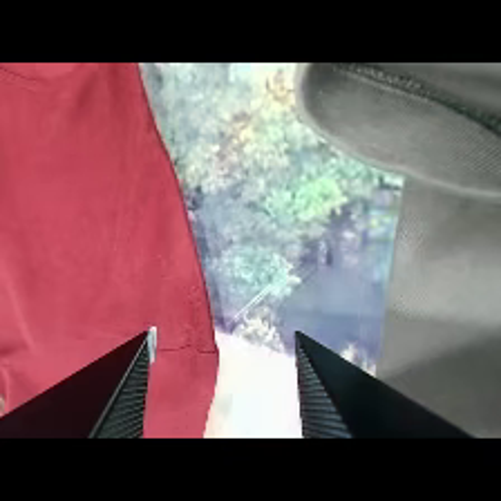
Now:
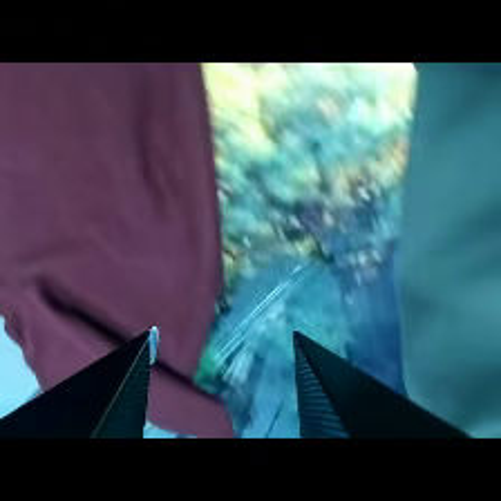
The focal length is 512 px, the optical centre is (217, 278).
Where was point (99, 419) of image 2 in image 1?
on the gripper
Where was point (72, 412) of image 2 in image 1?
on the gripper
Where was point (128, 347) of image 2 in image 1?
on the gripper
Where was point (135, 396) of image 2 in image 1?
on the gripper
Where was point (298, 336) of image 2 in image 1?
on the gripper
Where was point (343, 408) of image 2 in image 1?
on the gripper
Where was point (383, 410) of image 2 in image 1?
on the gripper
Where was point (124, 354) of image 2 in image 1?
on the gripper
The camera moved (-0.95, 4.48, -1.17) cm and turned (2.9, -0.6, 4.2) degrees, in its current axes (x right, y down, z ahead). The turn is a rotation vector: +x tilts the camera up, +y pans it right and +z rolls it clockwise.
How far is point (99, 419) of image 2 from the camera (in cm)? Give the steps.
In image 1: it moves with the camera, so can't triangulate
Estimated depth ≈ 13.3 cm
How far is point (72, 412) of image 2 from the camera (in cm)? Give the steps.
In image 1: it moves with the camera, so can't triangulate
Estimated depth ≈ 12.8 cm
